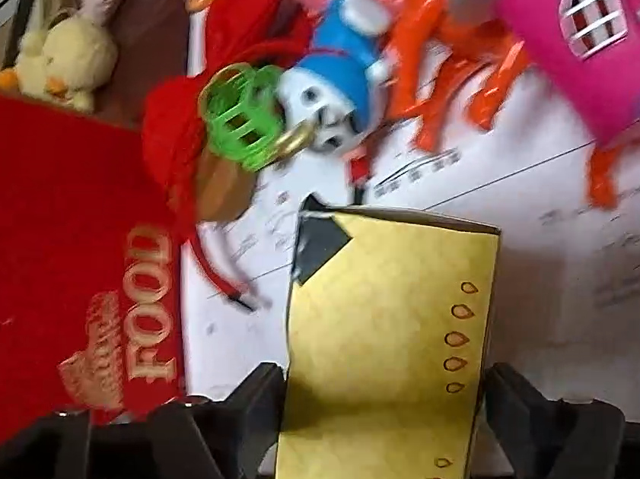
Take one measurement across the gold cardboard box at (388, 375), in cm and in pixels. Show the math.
Physical size ≈ 4.4 cm
Opposite edges: (289, 362), (479, 387)
Apparent size = √((479 - 289)² + (387 - 362)²) = 192 px
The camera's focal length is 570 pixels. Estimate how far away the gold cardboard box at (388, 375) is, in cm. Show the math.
Depth = focal length × physical size / apparent size = 570 × 4.4 / 192 = 13.1 cm
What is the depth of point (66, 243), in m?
0.356
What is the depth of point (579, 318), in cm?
20.9
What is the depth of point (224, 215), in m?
0.374
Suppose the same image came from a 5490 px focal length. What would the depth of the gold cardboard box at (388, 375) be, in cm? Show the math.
Depth = focal length × physical size / apparent size = 5490 × 4.4 / 192 = 125.8 cm
